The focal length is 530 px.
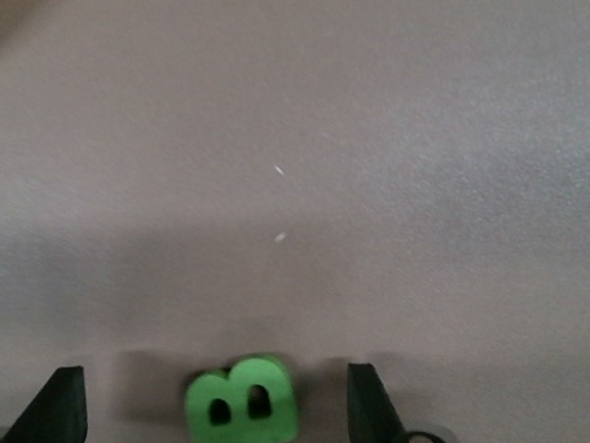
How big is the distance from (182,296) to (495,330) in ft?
0.31

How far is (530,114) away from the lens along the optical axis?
0.16m

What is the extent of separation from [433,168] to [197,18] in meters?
0.09

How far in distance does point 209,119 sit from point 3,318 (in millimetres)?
92

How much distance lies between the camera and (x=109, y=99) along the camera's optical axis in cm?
16.3

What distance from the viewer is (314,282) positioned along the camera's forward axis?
0.534ft

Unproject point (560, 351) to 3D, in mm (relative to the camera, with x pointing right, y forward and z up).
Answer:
(76, 162, -37)

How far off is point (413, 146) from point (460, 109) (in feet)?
0.06

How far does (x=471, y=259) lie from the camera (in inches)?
6.38

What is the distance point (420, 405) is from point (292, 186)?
0.244 feet

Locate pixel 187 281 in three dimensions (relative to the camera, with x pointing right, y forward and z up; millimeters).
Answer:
(-33, 163, -18)

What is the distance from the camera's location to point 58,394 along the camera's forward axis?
5.21 inches

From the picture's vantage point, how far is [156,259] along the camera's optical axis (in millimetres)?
163

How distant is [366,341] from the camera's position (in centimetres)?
16.3

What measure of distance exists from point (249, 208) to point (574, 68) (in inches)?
4.14

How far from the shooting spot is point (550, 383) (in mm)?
162

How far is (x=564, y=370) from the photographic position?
16.2 cm

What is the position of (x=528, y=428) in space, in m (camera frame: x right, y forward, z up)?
(0.067, 0.162, -0.059)
